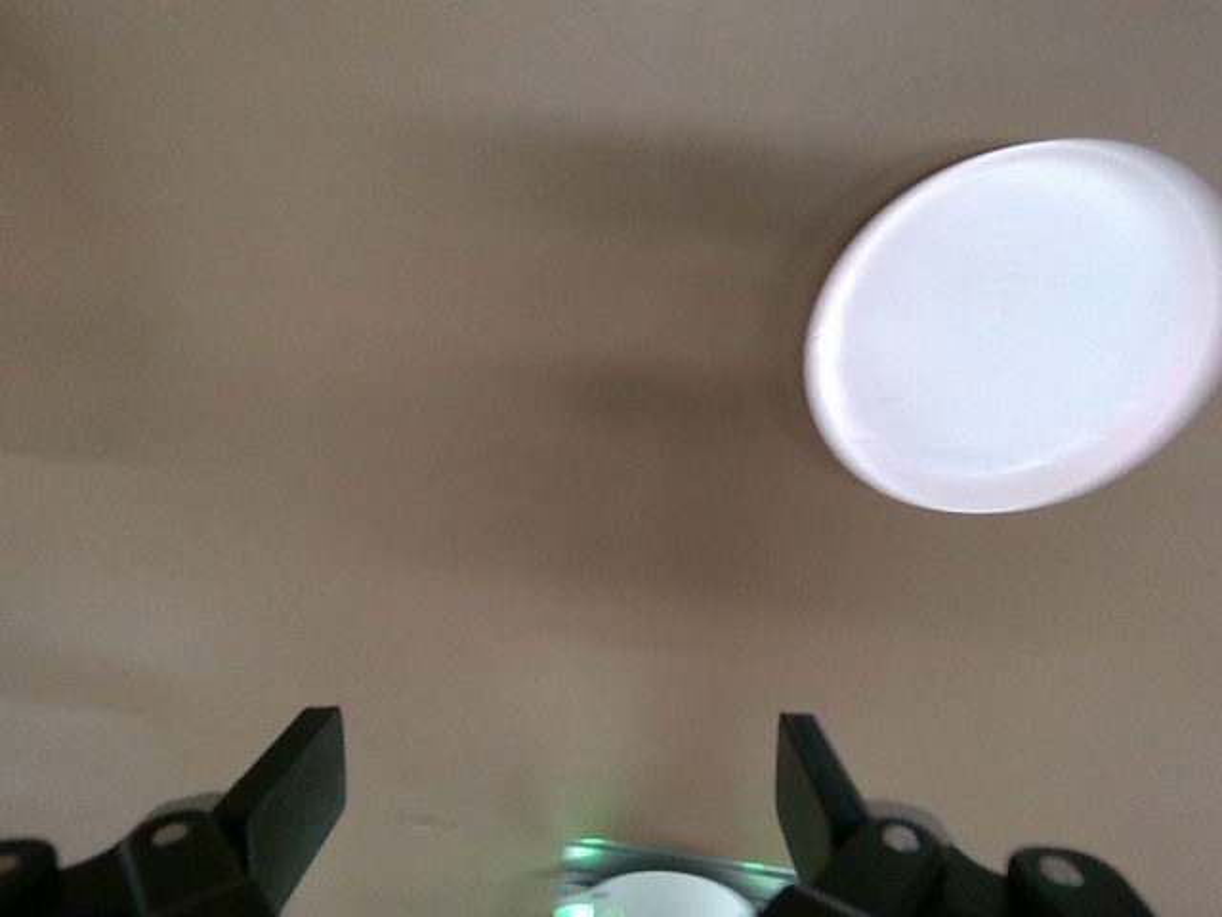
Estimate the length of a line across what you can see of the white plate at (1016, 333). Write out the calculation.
True span: about 18.5 cm
Edge pixels: (1012, 148), (1012, 509)
Apparent span = 509 - 148 = 361 px
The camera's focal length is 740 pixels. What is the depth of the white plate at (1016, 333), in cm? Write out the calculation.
Depth = focal length * true span / apparent span = 740 * 18.5 / 361 = 37.9 cm
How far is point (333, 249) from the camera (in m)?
0.377
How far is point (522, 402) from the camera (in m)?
0.409
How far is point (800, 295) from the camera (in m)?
0.365
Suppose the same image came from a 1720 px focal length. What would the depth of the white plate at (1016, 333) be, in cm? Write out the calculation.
Depth = focal length * true span / apparent span = 1720 * 18.5 / 361 = 88.1 cm
